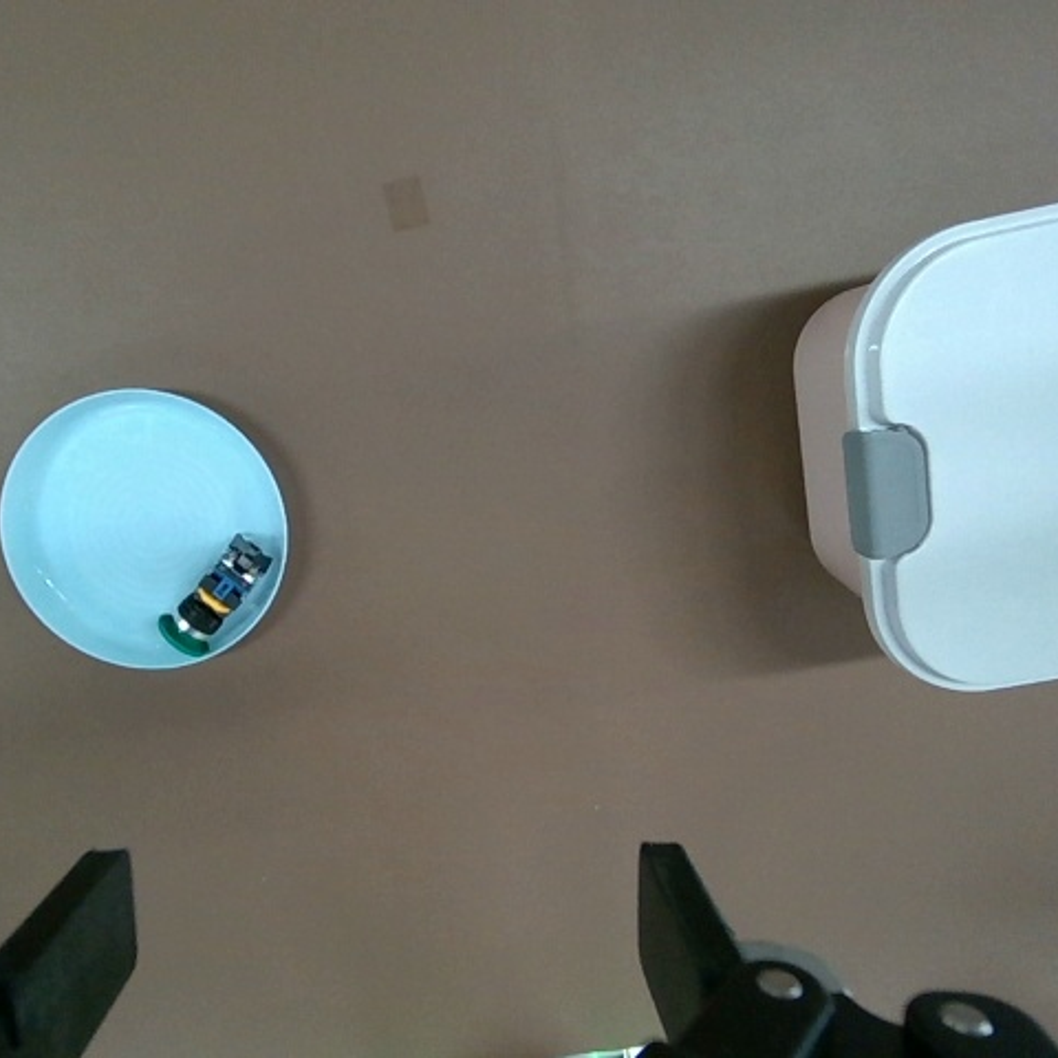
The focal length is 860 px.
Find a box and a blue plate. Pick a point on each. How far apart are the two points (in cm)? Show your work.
Box: pixel (990, 441), depth ≈ 41.2 cm
Blue plate: pixel (106, 508), depth ≈ 56.6 cm
Difference across the image ≈ 49.1 cm
Depth difference = 56.6 − 41.2 = 15.4 cm
Distance = √(difference across the image² + depth difference²) = √(49.1² + 15.4²) = 51.5 cm
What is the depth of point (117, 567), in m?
0.574
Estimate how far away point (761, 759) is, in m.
0.612
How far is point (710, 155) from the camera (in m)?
0.529
